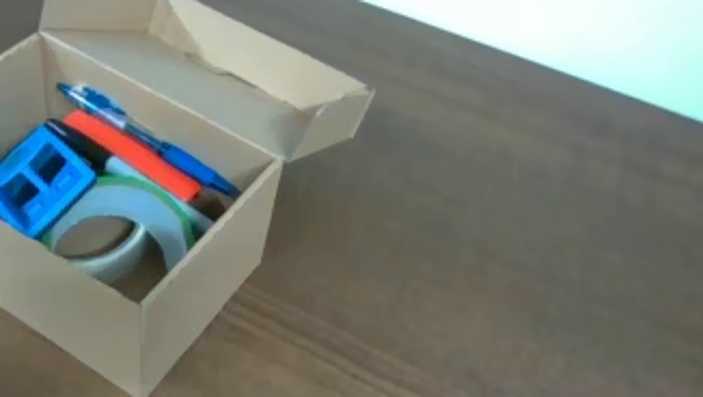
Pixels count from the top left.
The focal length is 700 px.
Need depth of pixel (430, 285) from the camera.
0.51 meters
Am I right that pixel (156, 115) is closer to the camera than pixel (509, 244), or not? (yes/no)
yes
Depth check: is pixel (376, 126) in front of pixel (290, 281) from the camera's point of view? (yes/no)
no
